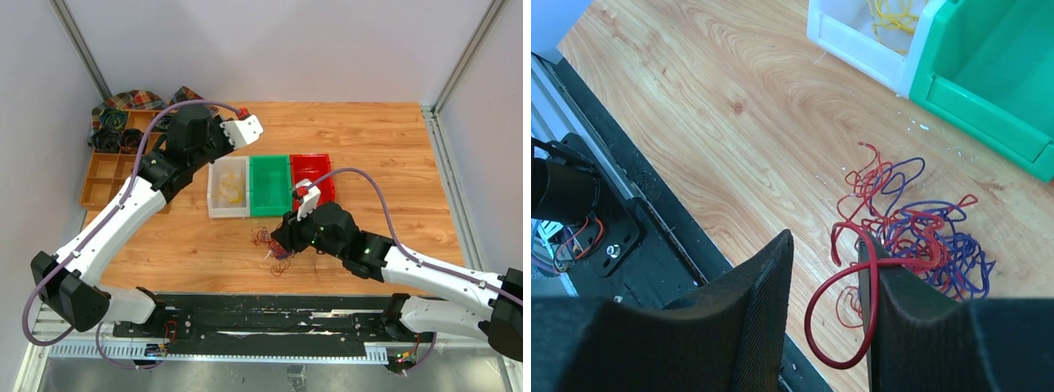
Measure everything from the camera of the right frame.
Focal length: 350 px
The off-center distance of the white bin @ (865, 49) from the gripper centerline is 2.6 cm to the right.
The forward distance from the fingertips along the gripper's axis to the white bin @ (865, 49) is 19.9 cm.
